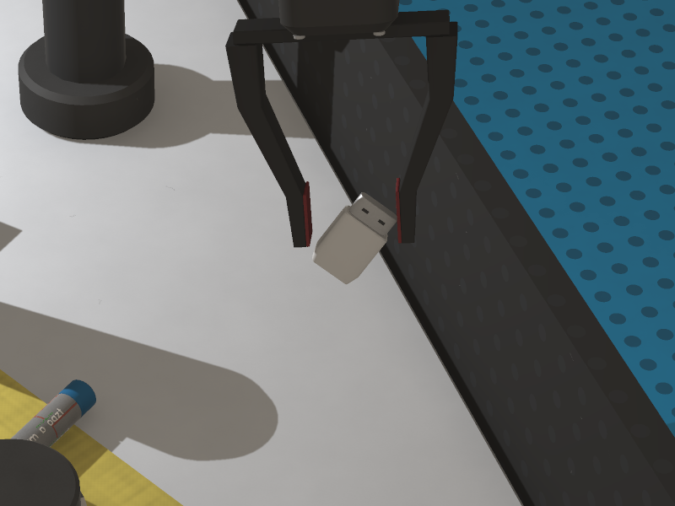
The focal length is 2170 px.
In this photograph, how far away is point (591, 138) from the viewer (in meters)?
2.85

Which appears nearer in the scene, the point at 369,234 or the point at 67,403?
the point at 369,234

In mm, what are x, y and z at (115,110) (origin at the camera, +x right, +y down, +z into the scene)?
(-146, -94, 1421)

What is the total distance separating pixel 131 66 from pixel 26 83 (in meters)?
0.07

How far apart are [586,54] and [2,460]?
2.08m

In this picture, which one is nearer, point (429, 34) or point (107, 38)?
point (429, 34)

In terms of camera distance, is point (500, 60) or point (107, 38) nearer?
point (107, 38)

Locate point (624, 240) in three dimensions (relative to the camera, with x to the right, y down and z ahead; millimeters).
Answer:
(356, -15, 2692)

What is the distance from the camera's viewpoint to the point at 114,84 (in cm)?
142.3

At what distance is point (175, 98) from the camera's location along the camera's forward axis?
1.47 meters

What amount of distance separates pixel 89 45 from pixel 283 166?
18.90 inches

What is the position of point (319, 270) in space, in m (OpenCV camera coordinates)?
(-0.011, 0.011, 1.340)

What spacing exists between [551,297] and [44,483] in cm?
28.9

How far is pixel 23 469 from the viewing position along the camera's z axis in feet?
3.34

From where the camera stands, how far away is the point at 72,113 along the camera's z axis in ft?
4.65

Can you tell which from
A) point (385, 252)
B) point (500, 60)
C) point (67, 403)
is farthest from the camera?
point (500, 60)

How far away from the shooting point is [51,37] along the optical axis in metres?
1.41

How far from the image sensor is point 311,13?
0.91 m

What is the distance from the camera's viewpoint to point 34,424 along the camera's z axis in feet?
3.93

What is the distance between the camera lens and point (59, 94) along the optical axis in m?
1.41

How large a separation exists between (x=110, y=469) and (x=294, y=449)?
103 mm

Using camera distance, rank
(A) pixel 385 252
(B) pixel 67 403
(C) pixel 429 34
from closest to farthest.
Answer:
(C) pixel 429 34 < (B) pixel 67 403 < (A) pixel 385 252

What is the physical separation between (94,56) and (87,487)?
340mm
